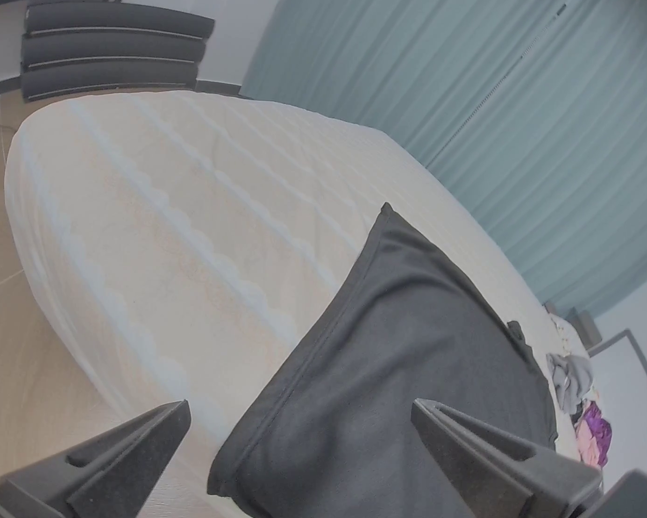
farther target (the spot at (x=177, y=340), the spot at (x=179, y=235)) = spot at (x=179, y=235)
farther target (the spot at (x=306, y=502), the spot at (x=206, y=186)) = spot at (x=206, y=186)
farther target (the spot at (x=168, y=418), the spot at (x=423, y=163)) = spot at (x=423, y=163)
d(the spot at (x=177, y=340), the spot at (x=306, y=502)) (millimeters) = 126
camera depth of the spot at (x=502, y=399) (millimeters) = 268
